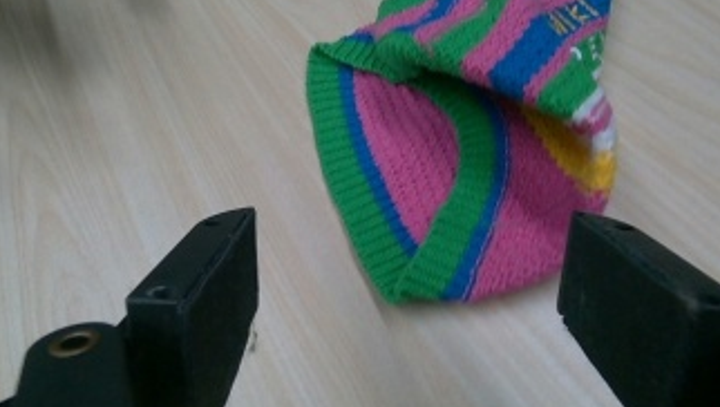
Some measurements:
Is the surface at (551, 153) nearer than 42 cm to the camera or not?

yes

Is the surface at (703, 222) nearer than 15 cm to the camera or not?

no

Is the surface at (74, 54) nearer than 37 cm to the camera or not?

yes

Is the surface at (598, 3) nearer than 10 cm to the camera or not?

no

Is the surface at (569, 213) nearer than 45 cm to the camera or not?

yes

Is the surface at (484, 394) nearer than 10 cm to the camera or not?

no

